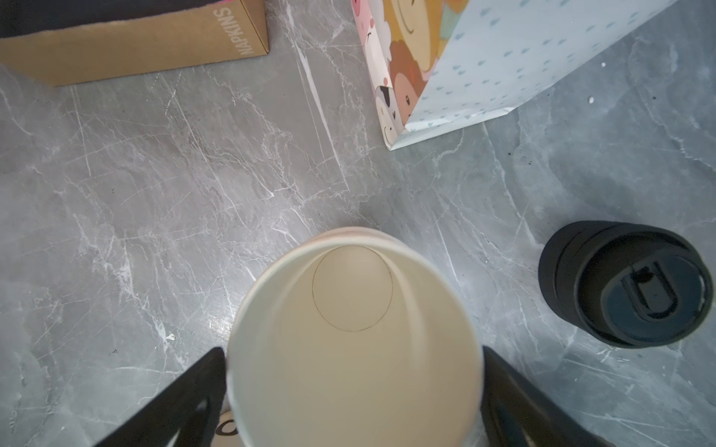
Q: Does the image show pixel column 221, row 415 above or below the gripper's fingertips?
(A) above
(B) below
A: B
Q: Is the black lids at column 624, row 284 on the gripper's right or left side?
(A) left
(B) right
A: B
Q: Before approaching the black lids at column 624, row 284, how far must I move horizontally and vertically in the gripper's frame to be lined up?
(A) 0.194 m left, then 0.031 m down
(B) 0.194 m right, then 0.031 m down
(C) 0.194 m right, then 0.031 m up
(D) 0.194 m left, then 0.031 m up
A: B
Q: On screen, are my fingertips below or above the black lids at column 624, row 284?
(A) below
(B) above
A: A
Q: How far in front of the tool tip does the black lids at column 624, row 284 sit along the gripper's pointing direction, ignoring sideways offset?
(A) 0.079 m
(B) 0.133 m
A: A
